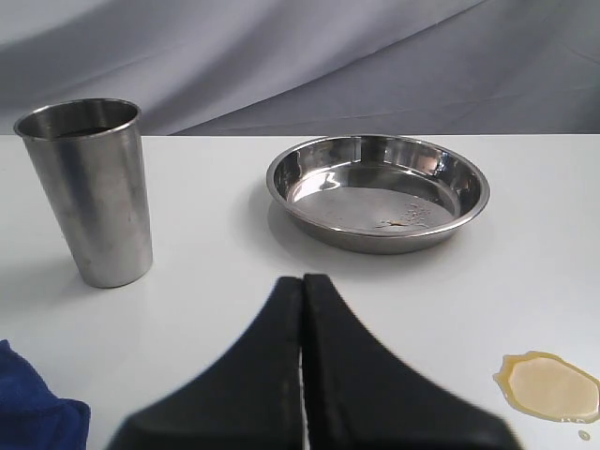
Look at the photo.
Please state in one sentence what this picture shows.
The picture shows a metal cup, a shallow round metal pan, part of a blue cloth and a pale yellowish patch on a white surface, with a dark gripper in the foreground.
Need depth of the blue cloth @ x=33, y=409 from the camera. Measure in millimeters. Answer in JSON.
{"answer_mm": 265}
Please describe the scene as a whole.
A white tabletop holds a tall metal cup on the left and a shallow round metal pan towards the back. A piece of blue fabric lies at the lower left, and a flat, pale yellowish patch is at the lower right. A dark, blurred gripper extends into view from the bottom, and a greyish sheet hangs behind the table.
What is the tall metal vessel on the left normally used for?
It is normally used for holding drinks.
